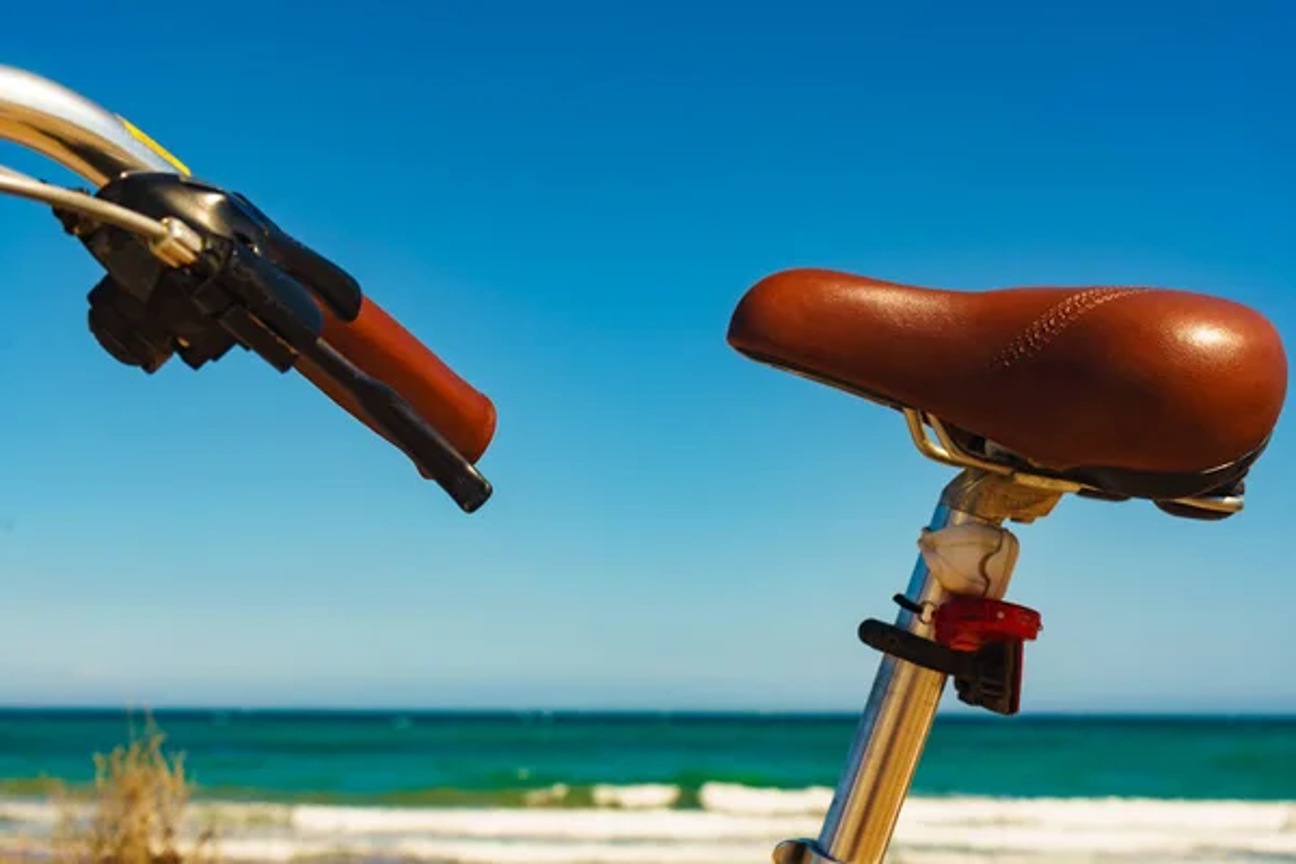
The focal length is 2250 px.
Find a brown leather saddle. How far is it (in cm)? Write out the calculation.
Pixel: (1044, 374)
Endpoints: (733, 318), (1277, 417)
Apparent span = √((1277 − 733)² + (417 − 318)²) = 553 px
Physical span ≈ 25.0 cm
Distance from the camera = focal length × physical span / apparent span = 2250 × 25.0 / 553 = 101.7 cm
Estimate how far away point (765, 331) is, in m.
1.034
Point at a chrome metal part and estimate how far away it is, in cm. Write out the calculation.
Pixel: (1016, 474)
Endpoints: (912, 435), (1240, 508)
Apparent span = √((1240 − 912)² + (508 − 435)²) = 336 px
Physical span ≈ 16.0 cm
Distance from the camera = focal length × physical span / apparent span = 2250 × 16.0 / 336 = 107.1 cm
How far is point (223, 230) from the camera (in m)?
0.796
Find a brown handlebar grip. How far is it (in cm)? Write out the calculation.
Pixel: (407, 379)
Endpoints: (320, 305), (493, 435)
Apparent span = √((493 − 320)² + (435 − 305)²) = 216 px
Physical span ≈ 9.0 cm
Distance from the camera = focal length × physical span / apparent span = 2250 × 9.0 / 216 = 93.8 cm
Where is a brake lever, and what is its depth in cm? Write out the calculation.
Pixel: (247, 309)
Endpoints: (57, 210), (489, 487)
Apparent span = √((489 − 57)² + (487 − 210)²) = 513 px
Physical span ≈ 18.4 cm
Distance from the camera = focal length × physical span / apparent span = 2250 × 18.4 / 513 = 80.7 cm
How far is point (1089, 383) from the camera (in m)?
0.996
